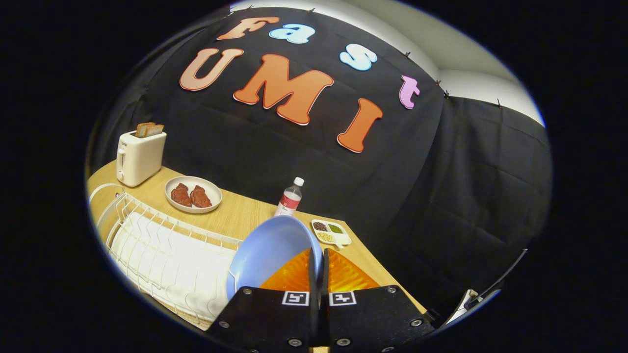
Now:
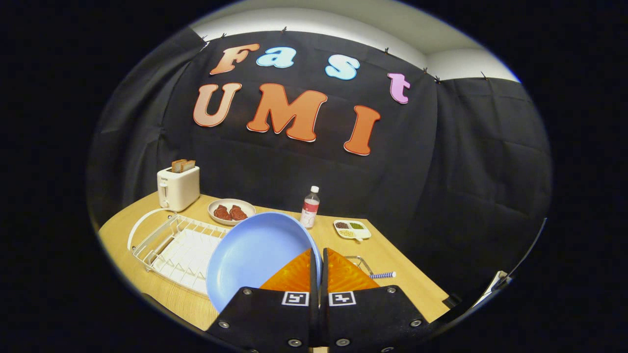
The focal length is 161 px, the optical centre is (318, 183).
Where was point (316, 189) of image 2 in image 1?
[300, 182]
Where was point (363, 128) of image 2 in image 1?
[362, 123]
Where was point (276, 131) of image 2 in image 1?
[266, 106]
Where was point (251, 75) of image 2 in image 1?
[259, 44]
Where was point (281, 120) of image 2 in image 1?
[275, 95]
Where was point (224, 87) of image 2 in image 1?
[225, 52]
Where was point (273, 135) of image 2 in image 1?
[260, 110]
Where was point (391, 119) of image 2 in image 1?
[392, 121]
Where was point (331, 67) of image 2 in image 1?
[346, 54]
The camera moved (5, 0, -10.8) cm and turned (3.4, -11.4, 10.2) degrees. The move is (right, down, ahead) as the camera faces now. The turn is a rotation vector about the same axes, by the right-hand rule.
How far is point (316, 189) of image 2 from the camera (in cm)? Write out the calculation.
Match in image 1: (300, 182)
Lens distortion: small
Corrected for the turn = (300, 182) rotated by (-3.4, 11.4, -10.2) degrees = (333, 192)
Parallax in x = 333 − 316 = 17 px
Pixels from centre = 333 − 318 = 15 px
Depth = (focal length × move right − pixels from centre × move ahead) ÷ parallax = (161 × 5 − 15 × (-10.8)) ÷ 17 = (805 − (-162)) ÷ 17 = 967 ÷ 17 = 56.9 cm
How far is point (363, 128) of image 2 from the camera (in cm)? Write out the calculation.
Match in image 1: (362, 123)
Lens distortion: too large to triangulate
Depth by eye ≈ 76.3 cm
